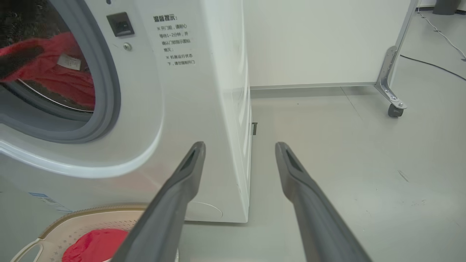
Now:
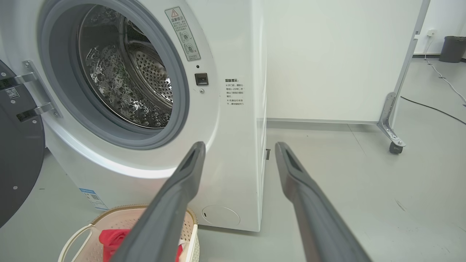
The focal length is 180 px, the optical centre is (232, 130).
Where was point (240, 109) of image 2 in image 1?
[192, 72]
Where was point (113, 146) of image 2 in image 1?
[43, 142]
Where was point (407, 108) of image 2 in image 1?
[403, 66]
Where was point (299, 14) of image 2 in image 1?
out of view
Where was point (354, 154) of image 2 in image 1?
[350, 120]
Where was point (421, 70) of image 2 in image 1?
[414, 24]
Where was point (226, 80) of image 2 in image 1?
[156, 18]
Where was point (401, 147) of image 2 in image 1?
[401, 110]
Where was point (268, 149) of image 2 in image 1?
[254, 122]
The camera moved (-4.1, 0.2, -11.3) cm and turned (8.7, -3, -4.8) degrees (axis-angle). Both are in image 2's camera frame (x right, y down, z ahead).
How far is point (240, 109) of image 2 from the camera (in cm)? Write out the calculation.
Same point in image 1: (192, 72)
Lens distortion: small
With the camera's turn undone = (192, 72) rotated by (-8.7, 3, 4.8) degrees = (207, 99)
Disparity in x = 207 − 240 = -33 px
Pixels from centre = 207 − 232 = -25 px
Depth = (focal length × move right − pixels from centre × move ahead) / disparity = (180 × (-4.1) − (-25) × (-11.3)) / (-33) = (-738 − 282.5) / (-33) = -1020.5 / (-33) = 30.9 cm
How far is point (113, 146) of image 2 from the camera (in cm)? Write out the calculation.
Same point in image 1: (43, 142)
Lens distortion: too large to triangulate
Depth by eye ≈ 45.2 cm
